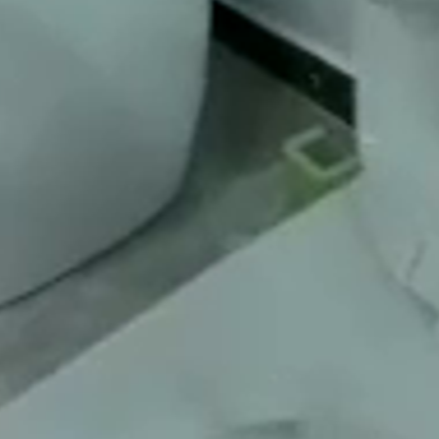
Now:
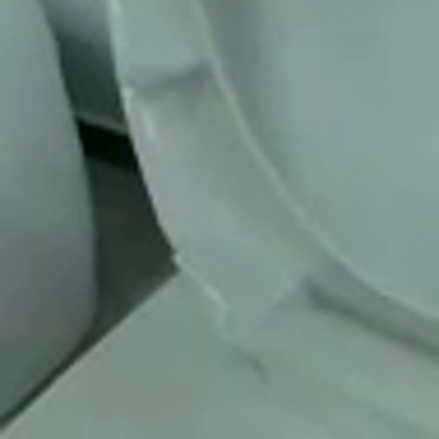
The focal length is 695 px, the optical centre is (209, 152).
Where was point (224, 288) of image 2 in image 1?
[416, 227]
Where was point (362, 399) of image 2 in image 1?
out of view
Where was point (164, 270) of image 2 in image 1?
[253, 162]
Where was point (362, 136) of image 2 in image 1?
out of view
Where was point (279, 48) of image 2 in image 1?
out of view
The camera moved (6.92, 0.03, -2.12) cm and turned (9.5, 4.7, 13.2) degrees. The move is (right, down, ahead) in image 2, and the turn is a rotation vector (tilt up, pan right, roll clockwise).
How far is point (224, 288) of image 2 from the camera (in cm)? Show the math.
In image 1: (416, 227)
Lens distortion: small
Corrected for the turn = (416, 227) rotated by (-9.5, -4.7, -13.2) degrees = (385, 299)
Shift in x = 385 - 224 = 161 px
Pixels from centre = 385 - 209 = 176 px
Depth = (focal length × move right - pixels from centre × move ahead) / shift = (695 × 6.92 - 176 × (-2.12)) / 161 = (4809.4 - (-373.12)) / 161 = 5182.52 / 161 = 32.2 cm
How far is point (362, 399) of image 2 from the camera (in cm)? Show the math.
In image 1: out of view, so can't triangulate
Depth by eye ≈ 26.2 cm
